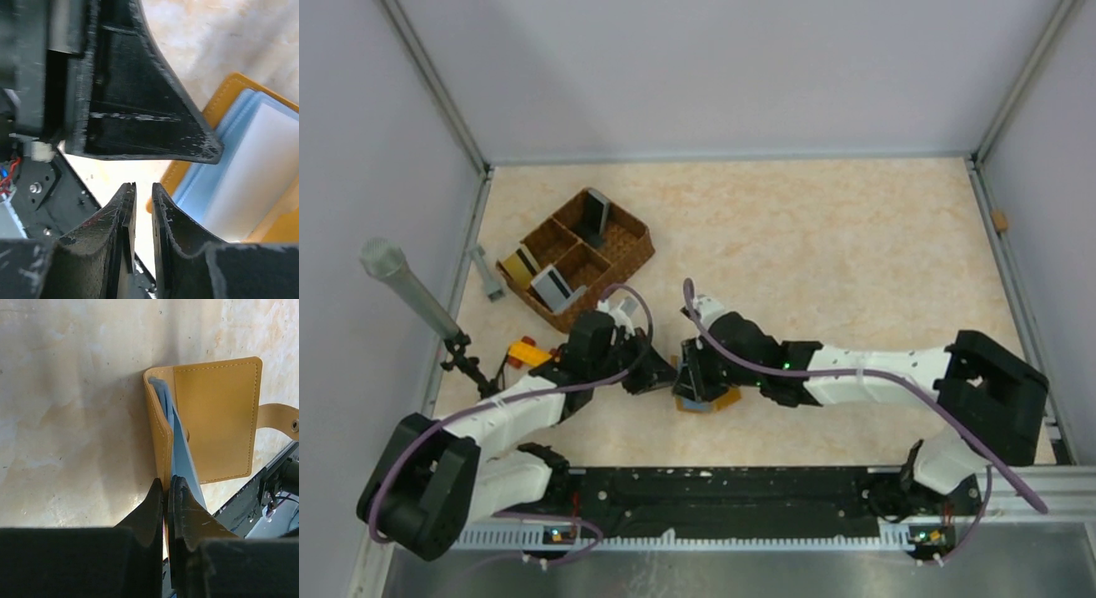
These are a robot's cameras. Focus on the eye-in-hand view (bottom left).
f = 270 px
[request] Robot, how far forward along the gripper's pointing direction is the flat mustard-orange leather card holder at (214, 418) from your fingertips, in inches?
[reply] About 2.8 in.
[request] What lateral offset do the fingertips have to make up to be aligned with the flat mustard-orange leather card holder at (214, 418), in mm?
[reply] 33 mm to the right.
